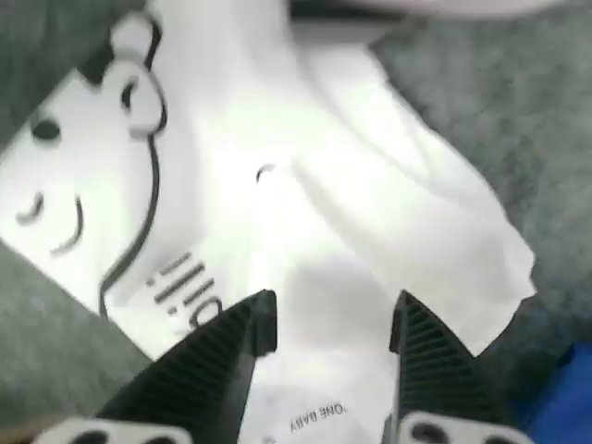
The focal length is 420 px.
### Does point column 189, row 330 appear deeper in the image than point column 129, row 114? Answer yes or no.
yes

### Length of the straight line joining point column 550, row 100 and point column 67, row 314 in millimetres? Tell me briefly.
Estimated: 214 mm.

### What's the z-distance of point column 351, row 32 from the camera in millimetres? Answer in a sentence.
I'd estimate 154 mm.

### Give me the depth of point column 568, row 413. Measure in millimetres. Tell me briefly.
Close to 157 mm.

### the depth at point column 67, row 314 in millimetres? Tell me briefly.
Roughly 169 mm.

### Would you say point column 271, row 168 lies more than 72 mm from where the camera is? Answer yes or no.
yes

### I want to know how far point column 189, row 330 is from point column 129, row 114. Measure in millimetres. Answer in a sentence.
I get 90 mm.

